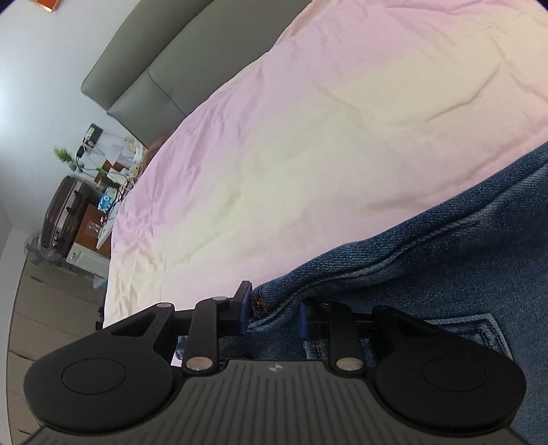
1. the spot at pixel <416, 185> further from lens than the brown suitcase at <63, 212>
No.
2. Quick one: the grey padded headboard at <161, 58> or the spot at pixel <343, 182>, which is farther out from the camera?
Probably the grey padded headboard at <161, 58>.
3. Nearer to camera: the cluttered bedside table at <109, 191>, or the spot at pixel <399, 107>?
The spot at pixel <399, 107> is in front.
